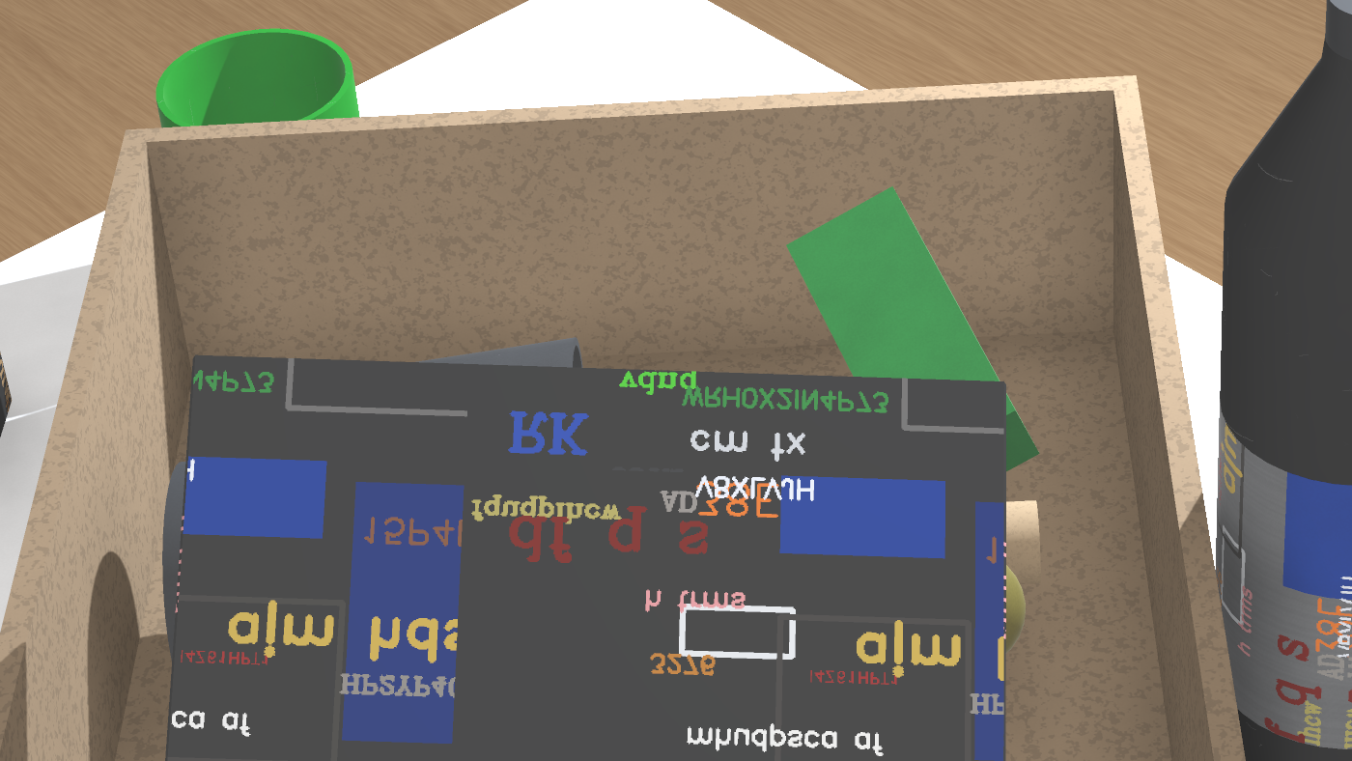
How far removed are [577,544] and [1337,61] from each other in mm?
277

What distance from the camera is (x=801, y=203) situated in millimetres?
1416

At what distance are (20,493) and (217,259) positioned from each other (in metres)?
0.123

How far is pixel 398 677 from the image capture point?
3.606 feet

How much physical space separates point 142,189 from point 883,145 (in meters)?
0.291

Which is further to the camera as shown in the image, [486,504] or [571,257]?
[571,257]

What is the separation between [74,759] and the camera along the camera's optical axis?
4.035 feet

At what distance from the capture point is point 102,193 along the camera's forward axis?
3.012 m

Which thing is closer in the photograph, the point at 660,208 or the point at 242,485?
the point at 242,485

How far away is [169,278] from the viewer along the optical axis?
1435 mm

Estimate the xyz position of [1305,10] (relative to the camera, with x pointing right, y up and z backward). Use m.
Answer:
(0.550, 0.324, -3.100)

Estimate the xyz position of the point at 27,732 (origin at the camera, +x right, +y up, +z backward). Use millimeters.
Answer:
(-213, -116, -1165)

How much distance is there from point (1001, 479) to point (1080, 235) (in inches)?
12.61

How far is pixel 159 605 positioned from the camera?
4.460 feet

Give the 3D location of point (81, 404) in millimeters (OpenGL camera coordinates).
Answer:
(-213, -8, -1270)

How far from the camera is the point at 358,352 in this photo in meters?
1.465

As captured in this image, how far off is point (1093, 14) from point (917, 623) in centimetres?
207.2

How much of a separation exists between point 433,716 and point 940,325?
304 millimetres

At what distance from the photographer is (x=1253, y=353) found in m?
1.120

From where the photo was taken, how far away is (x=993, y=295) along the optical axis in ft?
4.732

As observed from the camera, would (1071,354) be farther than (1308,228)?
Yes
